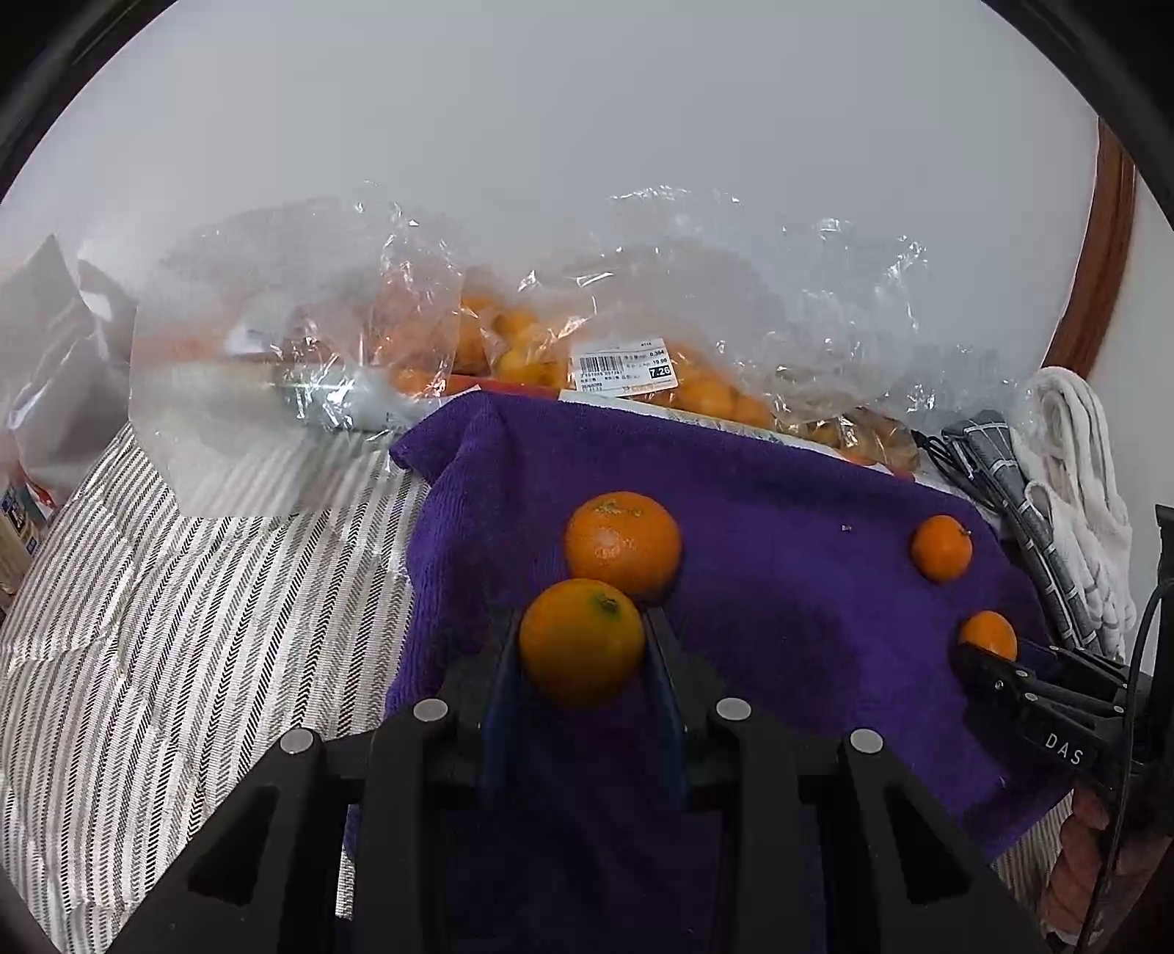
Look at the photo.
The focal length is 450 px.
Question: Facing the lens head-on, would the purple towel seen at 800,594 be off to your right or left?
Answer: left

Question: If this photo were flipped top to bottom, which half would the part of the purple towel seen at 800,594 appear in, left or right?
Answer: right

